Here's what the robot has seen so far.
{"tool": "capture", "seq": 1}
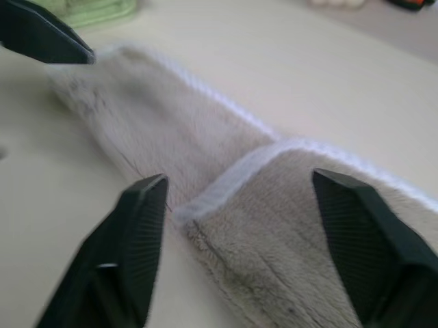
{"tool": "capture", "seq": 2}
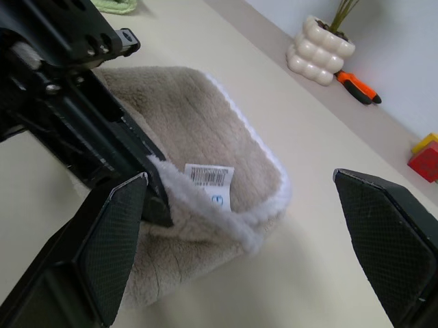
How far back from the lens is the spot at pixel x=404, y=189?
7.3 cm
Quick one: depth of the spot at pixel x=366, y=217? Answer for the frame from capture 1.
6.9 cm
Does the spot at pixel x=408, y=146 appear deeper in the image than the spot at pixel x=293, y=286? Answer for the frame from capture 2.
yes
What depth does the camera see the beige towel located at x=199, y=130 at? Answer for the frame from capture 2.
19.4 cm
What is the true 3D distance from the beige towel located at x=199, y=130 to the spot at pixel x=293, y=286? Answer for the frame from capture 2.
11.9 cm
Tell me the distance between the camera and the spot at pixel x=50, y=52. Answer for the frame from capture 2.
9.2 cm
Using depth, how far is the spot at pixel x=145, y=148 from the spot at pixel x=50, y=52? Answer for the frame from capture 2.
5.0 cm
